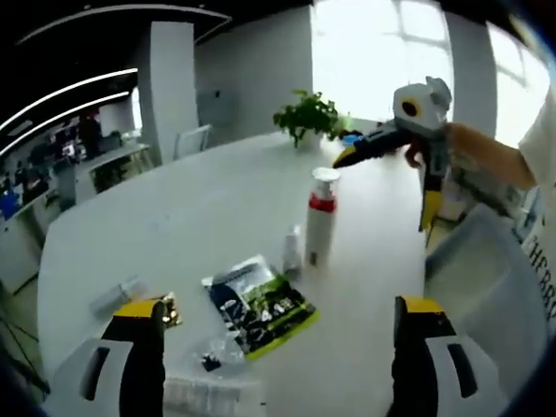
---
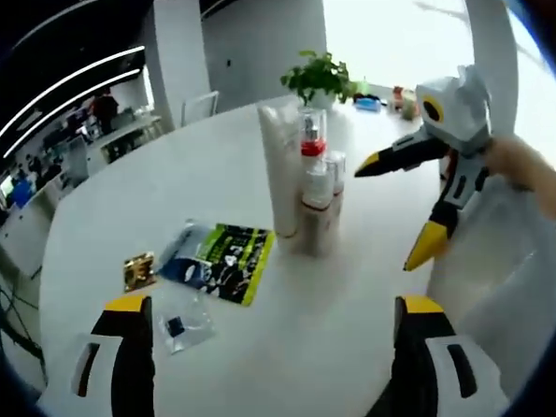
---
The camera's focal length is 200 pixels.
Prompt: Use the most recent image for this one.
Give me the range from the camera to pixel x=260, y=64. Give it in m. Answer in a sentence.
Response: The photo places pixel x=260, y=64 at a depth of 2.398 metres.

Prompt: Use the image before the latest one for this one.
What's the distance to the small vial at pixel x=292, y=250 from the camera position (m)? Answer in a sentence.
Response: The depth of the small vial at pixel x=292, y=250 is 0.330 metres.

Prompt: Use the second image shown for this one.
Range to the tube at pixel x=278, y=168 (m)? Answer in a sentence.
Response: The distance between the lens and the tube at pixel x=278, y=168 is 0.180 metres.

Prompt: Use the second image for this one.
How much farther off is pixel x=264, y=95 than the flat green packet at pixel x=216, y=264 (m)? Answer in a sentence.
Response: The additional distance from the camera to pixel x=264, y=95, beyond the flat green packet at pixel x=216, y=264, is 2.449 metres.

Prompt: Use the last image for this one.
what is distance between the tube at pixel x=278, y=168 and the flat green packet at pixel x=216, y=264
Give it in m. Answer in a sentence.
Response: The Euclidean distance from the tube at pixel x=278, y=168 to the flat green packet at pixel x=216, y=264 measures 0.155 metres.

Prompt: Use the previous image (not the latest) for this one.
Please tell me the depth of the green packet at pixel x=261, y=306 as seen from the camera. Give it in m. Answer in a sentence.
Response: The green packet at pixel x=261, y=306 sits 0.261 metres from the camera.

